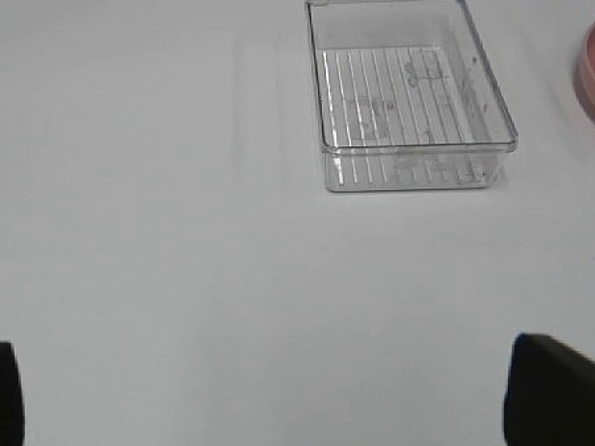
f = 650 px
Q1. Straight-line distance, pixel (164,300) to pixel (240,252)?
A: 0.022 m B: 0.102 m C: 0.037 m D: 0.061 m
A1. D: 0.061 m

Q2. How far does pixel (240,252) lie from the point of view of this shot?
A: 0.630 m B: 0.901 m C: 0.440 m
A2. C: 0.440 m

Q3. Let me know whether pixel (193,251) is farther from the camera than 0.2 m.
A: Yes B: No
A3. A: Yes

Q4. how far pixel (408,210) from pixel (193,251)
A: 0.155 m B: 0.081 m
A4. A: 0.155 m

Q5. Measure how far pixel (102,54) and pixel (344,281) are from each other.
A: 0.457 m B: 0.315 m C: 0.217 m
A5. B: 0.315 m

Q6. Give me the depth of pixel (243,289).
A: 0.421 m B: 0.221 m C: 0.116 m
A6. A: 0.421 m

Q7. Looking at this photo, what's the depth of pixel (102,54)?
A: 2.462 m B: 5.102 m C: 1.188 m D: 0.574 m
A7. D: 0.574 m

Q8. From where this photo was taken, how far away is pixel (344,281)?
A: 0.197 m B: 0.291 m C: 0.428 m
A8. C: 0.428 m

